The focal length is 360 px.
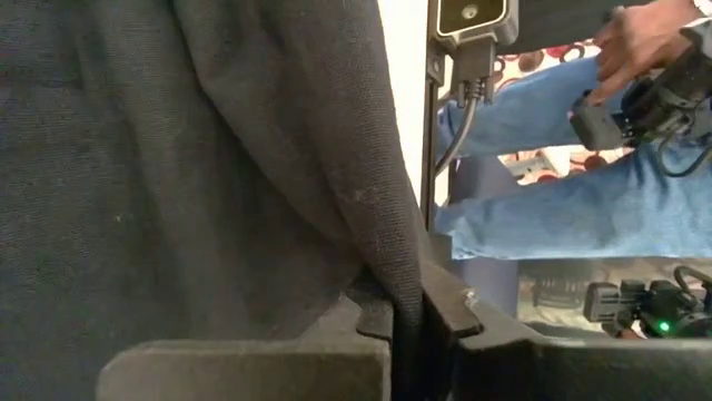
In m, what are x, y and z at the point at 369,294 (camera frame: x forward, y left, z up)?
(0.073, -0.002, -0.018)

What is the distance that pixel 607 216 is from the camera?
635mm

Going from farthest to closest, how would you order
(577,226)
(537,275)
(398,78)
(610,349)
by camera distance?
(537,275), (577,226), (398,78), (610,349)

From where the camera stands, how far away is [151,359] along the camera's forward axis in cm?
3.5

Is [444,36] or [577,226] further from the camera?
[577,226]

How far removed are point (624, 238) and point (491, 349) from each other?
0.748 meters

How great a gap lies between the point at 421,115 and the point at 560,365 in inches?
8.82

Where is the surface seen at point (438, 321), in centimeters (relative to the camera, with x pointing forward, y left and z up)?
(6.4, -1.4, -2.1)

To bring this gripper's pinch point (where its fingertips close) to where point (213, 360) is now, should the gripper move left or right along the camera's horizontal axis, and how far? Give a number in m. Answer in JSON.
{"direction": "left", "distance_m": 0.024}

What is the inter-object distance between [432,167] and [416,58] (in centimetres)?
7.4

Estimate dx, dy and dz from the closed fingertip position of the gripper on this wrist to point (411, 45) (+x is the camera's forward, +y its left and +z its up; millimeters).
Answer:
(127, -24, 124)

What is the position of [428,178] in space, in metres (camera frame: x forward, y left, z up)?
(0.249, -0.048, 0.018)

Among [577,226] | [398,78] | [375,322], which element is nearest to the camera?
[375,322]

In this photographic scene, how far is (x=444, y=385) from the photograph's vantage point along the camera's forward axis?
0.062 metres

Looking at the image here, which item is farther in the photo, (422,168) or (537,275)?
(537,275)

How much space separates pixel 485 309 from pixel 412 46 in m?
0.212

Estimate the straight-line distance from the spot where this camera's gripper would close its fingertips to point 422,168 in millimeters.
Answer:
144

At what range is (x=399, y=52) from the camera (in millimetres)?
226

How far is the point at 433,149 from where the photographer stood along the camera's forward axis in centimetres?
25.4

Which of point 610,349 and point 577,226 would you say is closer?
point 610,349

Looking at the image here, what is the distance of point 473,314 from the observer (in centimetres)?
6.4

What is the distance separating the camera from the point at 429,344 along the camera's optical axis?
0.070 metres

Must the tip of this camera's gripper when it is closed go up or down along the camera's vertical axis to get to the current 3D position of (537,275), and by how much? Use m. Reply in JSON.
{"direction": "down", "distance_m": 0.222}

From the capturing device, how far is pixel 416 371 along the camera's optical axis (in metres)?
0.077

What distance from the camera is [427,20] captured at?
250 mm

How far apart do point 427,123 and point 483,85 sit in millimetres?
43
